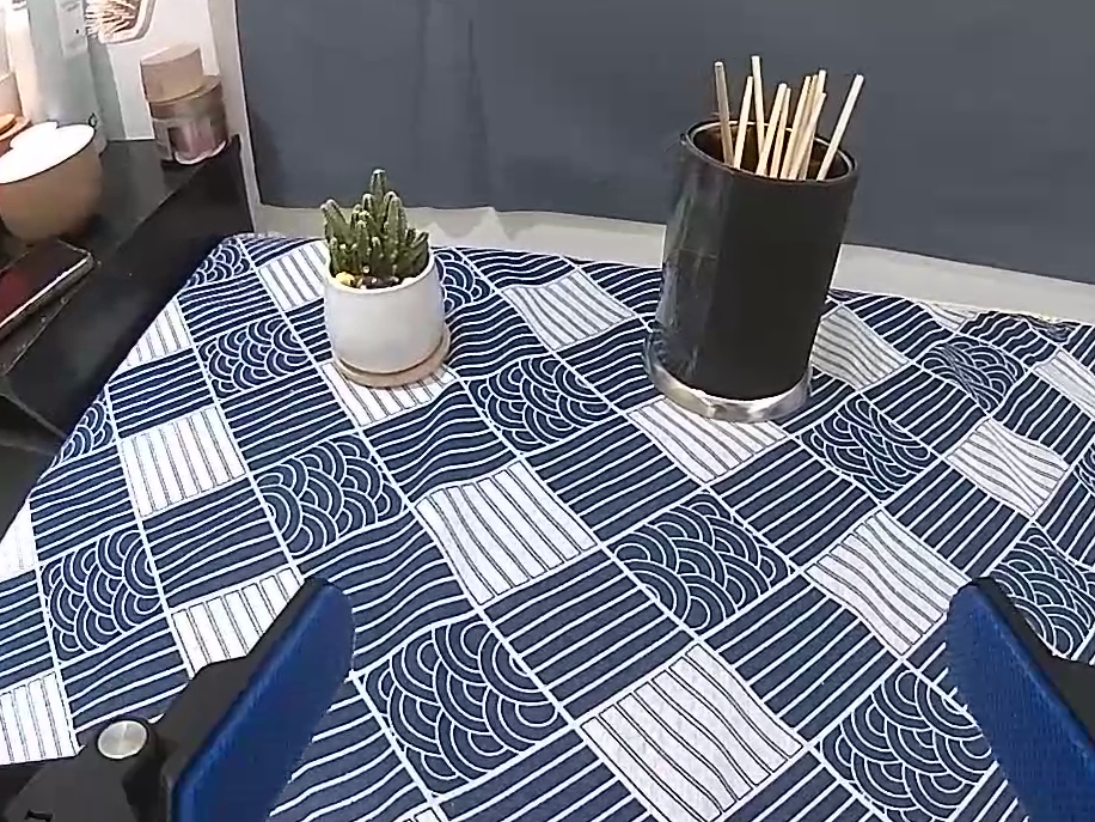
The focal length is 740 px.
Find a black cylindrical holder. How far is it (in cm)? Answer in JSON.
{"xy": [751, 249], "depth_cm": 39.6}
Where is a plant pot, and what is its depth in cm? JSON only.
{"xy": [385, 330], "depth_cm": 42.2}
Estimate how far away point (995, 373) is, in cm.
53.0
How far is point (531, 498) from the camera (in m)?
0.395
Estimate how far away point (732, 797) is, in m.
0.276
